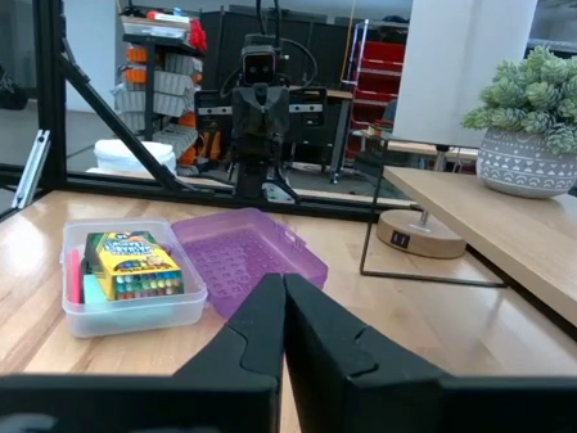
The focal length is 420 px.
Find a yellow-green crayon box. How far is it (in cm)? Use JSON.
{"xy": [136, 271], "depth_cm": 39.8}
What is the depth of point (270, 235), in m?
0.55
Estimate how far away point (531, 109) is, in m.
0.38
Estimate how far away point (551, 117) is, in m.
0.37
